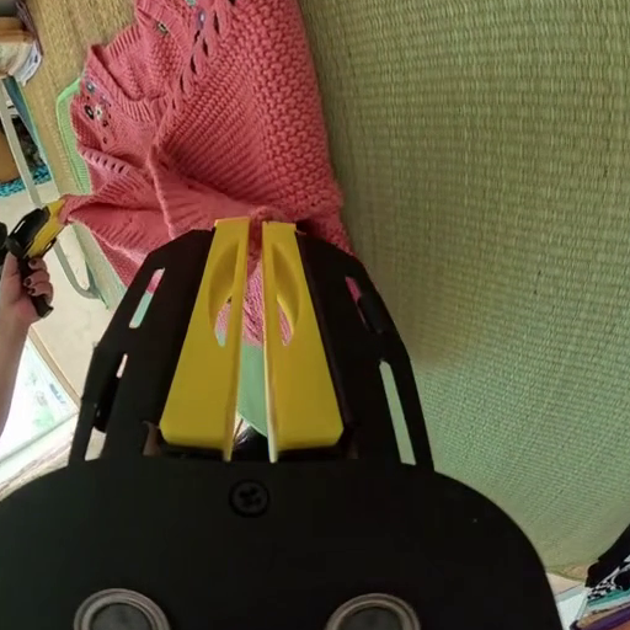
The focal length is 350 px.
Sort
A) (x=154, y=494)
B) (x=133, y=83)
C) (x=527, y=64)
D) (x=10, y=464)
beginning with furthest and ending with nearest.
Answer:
1. (x=10, y=464)
2. (x=133, y=83)
3. (x=527, y=64)
4. (x=154, y=494)

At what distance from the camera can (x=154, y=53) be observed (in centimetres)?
23.8

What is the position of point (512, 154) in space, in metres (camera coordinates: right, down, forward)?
(0.112, -0.080, 0.163)

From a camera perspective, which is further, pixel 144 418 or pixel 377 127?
pixel 377 127

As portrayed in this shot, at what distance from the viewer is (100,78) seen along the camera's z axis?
309 millimetres

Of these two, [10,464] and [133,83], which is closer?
[133,83]

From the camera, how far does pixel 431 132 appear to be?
18.4 cm

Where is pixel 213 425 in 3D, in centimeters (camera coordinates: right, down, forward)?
(-1.9, 2.2, 6.6)

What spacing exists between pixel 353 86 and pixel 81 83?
1.345 ft

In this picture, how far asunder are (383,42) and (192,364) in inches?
7.85

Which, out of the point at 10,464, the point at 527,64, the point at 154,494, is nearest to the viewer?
the point at 154,494

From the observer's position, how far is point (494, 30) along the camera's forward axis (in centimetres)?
12.4

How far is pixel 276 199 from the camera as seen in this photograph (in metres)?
0.23

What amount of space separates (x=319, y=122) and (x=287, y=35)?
6.0 centimetres

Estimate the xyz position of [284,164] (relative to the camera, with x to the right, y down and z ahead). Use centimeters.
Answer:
(-1.8, -9.6, 20.9)

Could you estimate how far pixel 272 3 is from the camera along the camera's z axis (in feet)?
0.46

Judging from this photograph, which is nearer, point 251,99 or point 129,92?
point 251,99

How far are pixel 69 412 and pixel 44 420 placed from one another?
303 mm

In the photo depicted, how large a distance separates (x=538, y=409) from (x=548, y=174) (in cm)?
19.0

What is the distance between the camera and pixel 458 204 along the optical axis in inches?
8.01

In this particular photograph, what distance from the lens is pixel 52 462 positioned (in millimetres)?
2931

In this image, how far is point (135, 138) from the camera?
1.124 feet
